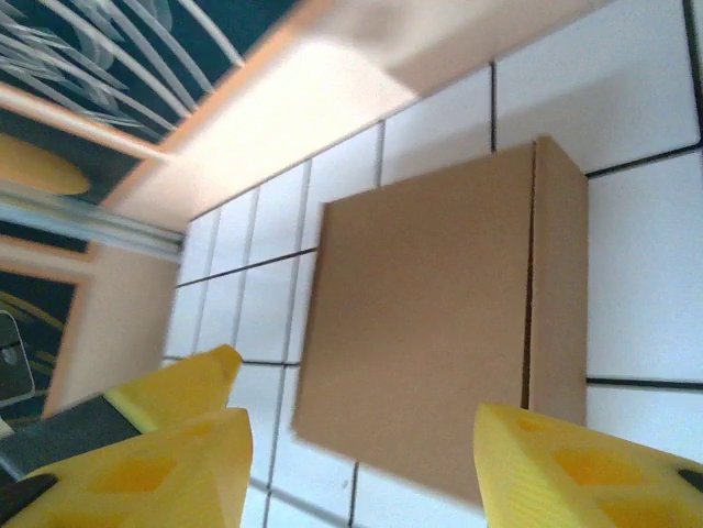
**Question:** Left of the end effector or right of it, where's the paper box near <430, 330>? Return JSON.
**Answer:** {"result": "right"}

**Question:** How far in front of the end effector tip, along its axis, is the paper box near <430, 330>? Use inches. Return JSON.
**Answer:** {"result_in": 4.1}

